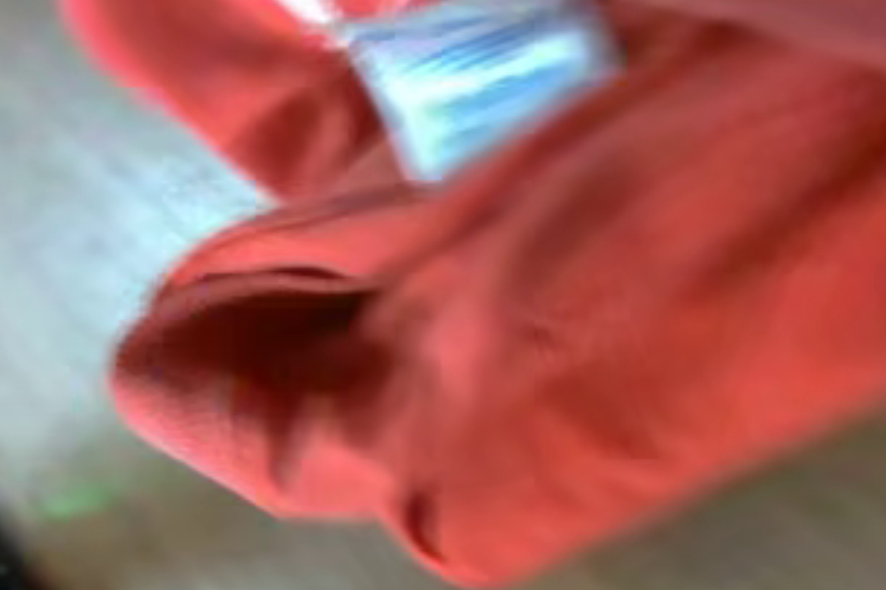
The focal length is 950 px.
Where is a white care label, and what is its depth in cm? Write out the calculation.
Position in the image: (472, 65)
Edge pixels: (458, 2), (519, 130)
Size in the image = √((519 - 458)² + (130 - 2)²) = 142 px
Actual size ≈ 2.6 cm
Distance = focal length · actual size / size in the image = 950 · 2.6 / 142 = 17.4 cm
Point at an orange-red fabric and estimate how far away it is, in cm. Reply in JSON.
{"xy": [788, 231], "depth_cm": 14.6}
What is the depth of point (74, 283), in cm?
28.0
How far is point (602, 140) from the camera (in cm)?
15.4
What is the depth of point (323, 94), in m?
0.192
